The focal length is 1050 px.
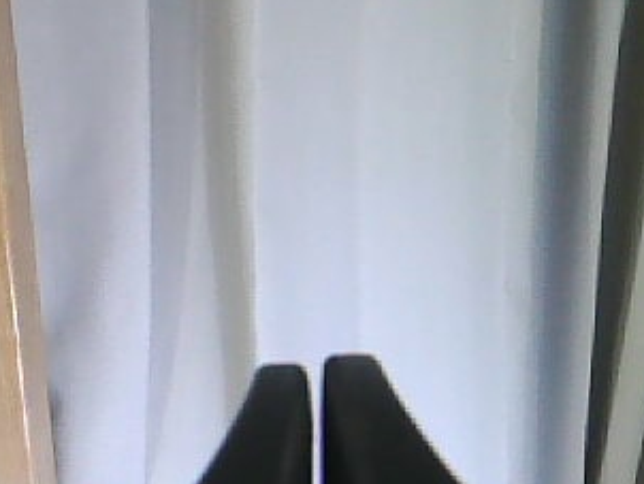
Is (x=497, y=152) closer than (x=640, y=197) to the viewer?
Yes

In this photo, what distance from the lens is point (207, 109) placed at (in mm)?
805

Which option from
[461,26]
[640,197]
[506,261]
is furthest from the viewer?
[640,197]

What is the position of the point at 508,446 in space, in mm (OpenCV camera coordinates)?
(156, 171, 906)

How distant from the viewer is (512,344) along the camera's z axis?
87.9cm

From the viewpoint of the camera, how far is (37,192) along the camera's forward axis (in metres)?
0.844

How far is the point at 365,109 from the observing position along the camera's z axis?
2.700 feet

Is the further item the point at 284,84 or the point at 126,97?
the point at 126,97

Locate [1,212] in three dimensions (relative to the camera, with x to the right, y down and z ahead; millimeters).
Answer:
(-218, -20, 719)

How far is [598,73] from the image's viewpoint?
878 mm

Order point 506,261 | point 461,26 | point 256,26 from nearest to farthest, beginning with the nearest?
point 256,26, point 461,26, point 506,261

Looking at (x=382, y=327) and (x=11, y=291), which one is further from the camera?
(x=382, y=327)

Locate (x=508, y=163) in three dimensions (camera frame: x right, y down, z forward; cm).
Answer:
(14.6, -6.2, 82.8)

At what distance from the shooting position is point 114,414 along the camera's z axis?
35.21 inches

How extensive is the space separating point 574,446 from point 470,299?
262 mm

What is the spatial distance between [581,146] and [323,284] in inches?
10.25

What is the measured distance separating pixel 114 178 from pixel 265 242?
146 mm

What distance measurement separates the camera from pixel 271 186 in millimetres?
789

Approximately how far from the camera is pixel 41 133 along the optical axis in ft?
2.732

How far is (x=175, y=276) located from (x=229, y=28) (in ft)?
0.743

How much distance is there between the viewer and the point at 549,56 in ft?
2.889

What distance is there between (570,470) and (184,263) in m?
0.451
